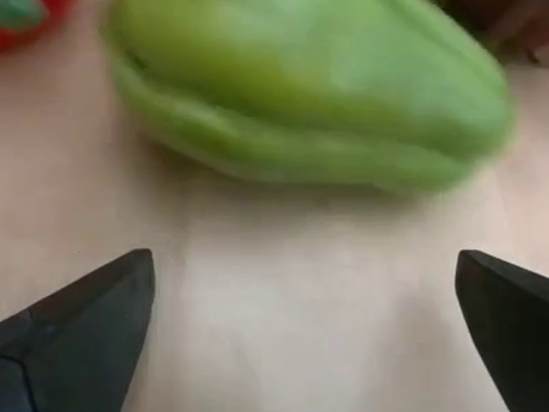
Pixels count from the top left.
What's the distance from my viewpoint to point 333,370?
roughly 0.112 m
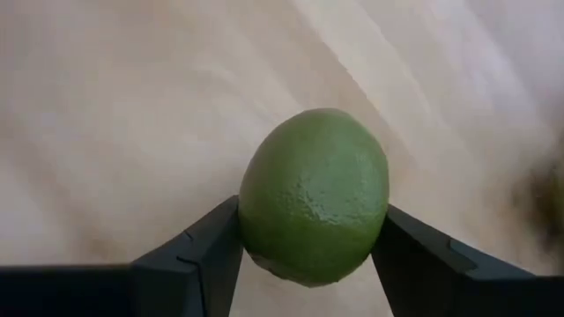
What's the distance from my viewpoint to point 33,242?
roughly 0.145 m
